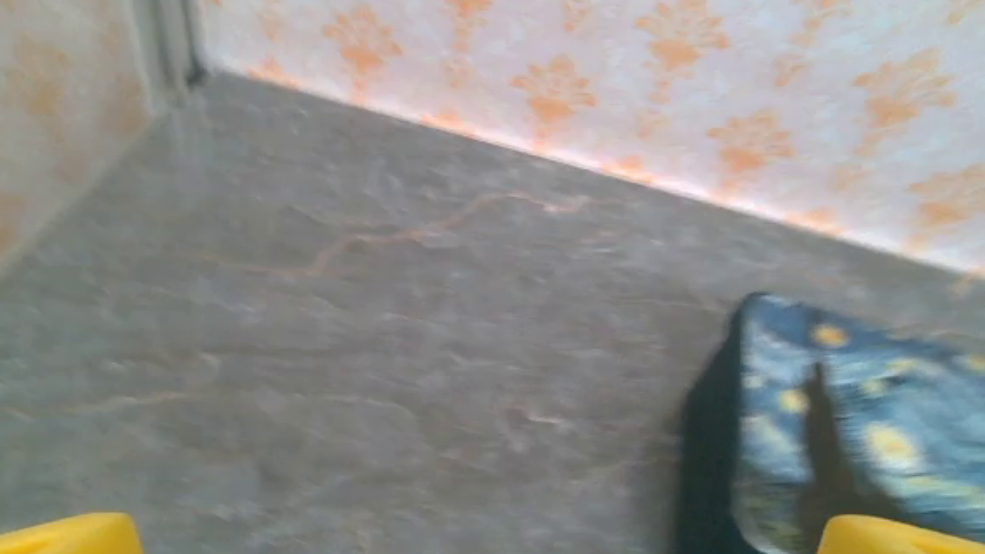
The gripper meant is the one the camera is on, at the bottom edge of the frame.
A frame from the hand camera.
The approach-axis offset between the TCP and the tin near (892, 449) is 0.143 m.
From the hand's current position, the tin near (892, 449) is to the right.
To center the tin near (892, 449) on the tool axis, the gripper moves 0.161 m right and 0.096 m down.
